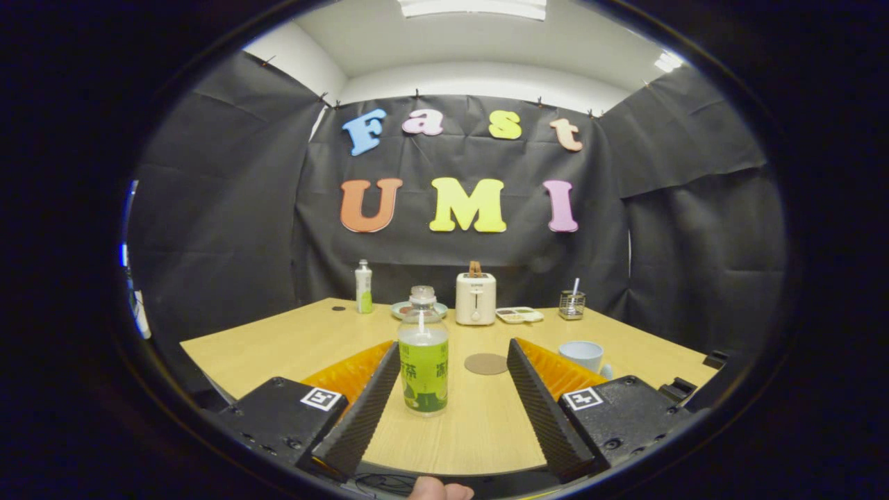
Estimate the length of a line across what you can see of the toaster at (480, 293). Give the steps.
Physical size: about 12.5 cm
Edges: (456, 293), (496, 294)
Apparent size = sqrt((496 - 456)^2 + (294 - 293)^2) = 40 px
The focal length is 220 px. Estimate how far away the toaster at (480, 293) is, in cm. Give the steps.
Depth = focal length * physical size / apparent size = 220 * 12.5 / 40 = 68.8 cm
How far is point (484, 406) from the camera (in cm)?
24.8
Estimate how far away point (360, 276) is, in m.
0.716
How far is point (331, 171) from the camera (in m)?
0.980
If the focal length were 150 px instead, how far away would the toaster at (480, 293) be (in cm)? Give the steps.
Depth = focal length * physical size / apparent size = 150 * 12.5 / 40 = 46.9 cm
